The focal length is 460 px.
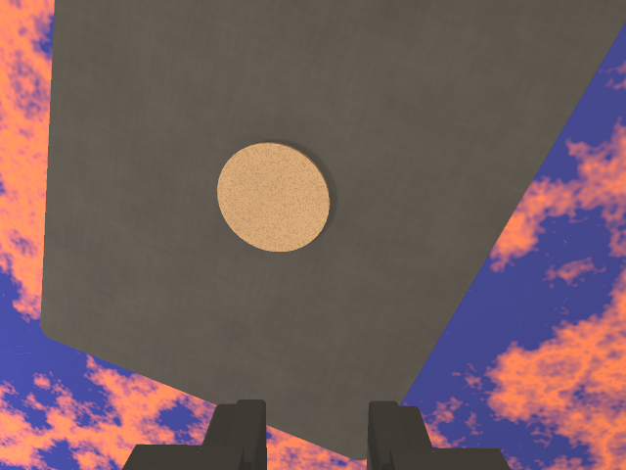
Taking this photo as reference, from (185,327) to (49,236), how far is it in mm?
163

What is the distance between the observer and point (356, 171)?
0.375 m

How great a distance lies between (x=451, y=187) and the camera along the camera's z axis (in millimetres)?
366

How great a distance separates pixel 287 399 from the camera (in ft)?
1.631

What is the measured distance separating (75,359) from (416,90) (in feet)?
1.546

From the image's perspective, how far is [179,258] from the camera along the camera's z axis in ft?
1.463

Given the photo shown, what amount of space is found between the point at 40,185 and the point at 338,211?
286 mm

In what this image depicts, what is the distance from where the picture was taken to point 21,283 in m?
0.501

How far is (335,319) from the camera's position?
441 mm

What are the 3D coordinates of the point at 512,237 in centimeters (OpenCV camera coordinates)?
(16.0, 0.2, 37.4)

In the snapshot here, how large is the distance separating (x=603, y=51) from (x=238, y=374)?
0.427 metres

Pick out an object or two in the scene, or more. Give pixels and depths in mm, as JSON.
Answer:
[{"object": "coaster", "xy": [273, 197], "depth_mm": 395}]

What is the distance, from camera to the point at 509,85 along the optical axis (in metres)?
0.327

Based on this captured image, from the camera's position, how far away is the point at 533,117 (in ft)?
1.093

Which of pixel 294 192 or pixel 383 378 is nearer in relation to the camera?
pixel 294 192

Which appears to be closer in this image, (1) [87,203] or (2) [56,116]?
(2) [56,116]

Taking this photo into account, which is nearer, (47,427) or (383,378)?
(383,378)

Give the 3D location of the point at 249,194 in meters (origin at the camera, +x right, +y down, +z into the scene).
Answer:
(-0.054, -0.035, 0.398)
